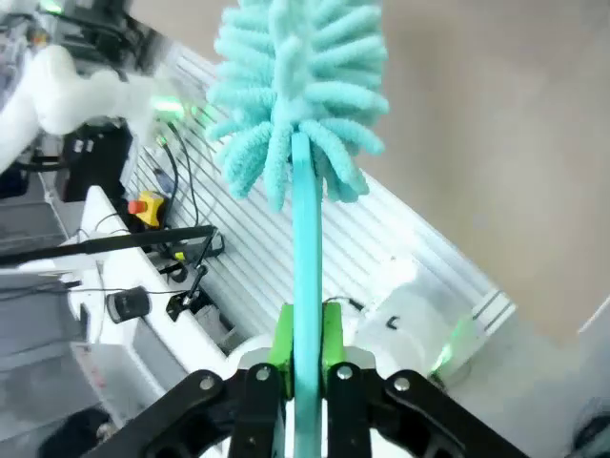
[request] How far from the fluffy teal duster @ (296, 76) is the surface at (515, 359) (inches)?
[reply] 56.7 in.
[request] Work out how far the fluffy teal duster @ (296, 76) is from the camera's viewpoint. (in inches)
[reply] 4.4 in.
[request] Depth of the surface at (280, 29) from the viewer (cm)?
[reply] 10.8 cm.
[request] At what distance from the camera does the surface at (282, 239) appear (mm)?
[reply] 728 mm.
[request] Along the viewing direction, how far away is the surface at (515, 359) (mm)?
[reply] 1141 mm.
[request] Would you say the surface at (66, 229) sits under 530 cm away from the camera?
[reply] Yes.
